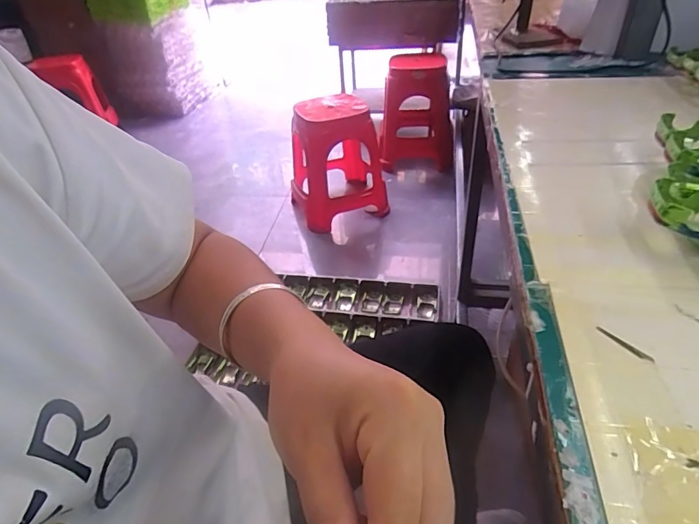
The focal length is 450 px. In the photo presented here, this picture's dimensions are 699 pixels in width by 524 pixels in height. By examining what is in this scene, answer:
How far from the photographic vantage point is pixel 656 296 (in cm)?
34.5

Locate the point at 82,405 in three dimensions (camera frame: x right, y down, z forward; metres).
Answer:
(-0.127, 0.069, 0.212)

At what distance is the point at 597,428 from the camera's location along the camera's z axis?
0.877 ft

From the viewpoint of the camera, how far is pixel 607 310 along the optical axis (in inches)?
13.35

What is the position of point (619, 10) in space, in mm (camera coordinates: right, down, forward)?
(481, -449, 795)

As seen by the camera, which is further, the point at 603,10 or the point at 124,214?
the point at 603,10

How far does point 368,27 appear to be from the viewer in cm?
212.6

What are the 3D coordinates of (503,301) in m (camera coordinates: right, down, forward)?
(0.416, 0.107, 1.207)

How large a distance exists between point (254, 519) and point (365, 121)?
1471 mm

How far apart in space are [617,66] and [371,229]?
120.5cm

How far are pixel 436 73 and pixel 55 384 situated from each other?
77.58 inches

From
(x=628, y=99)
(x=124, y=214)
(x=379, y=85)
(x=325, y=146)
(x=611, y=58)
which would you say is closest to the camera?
(x=124, y=214)

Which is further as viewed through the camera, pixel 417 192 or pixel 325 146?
pixel 417 192

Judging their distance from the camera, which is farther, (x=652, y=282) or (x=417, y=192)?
(x=417, y=192)

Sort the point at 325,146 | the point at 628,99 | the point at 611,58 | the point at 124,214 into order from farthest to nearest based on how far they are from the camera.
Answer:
1. the point at 325,146
2. the point at 611,58
3. the point at 628,99
4. the point at 124,214

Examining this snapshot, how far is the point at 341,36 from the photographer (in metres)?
2.137

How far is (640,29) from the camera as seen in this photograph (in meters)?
0.772

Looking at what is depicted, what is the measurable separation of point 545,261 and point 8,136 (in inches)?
15.01

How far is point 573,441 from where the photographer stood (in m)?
0.263

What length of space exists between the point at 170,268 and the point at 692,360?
14.10 inches

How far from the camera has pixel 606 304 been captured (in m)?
0.343

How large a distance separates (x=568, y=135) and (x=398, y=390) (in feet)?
1.752

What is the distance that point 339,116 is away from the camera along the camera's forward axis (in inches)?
65.14
